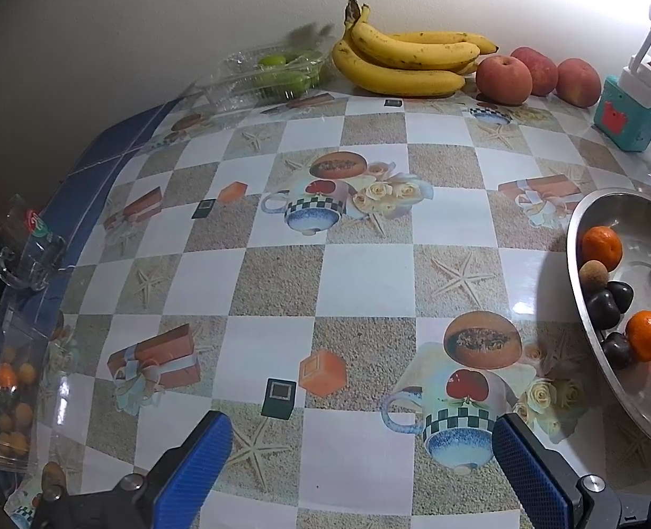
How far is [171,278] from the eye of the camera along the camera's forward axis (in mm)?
264

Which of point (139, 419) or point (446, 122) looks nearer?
point (139, 419)

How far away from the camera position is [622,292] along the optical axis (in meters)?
0.160

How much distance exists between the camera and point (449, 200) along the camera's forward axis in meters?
0.253

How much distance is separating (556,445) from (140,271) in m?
0.364

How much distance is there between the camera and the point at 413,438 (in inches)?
6.34

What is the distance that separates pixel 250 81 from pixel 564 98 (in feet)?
1.462

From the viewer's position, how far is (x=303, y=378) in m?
0.194

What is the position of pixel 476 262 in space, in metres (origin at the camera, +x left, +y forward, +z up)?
(-0.109, 0.220, 0.004)

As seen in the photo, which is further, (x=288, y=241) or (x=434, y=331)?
(x=288, y=241)

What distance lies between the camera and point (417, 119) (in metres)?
0.323

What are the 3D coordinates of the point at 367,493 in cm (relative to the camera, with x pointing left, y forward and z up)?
(-2.1, 14.8, -12.7)

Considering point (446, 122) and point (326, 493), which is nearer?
point (326, 493)

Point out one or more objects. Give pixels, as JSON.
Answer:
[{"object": "glass mug", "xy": [25, 253]}]

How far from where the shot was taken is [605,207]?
0.657 ft

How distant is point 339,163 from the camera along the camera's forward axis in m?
0.301

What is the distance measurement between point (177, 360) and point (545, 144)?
0.410 metres

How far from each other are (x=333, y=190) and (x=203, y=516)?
0.885ft
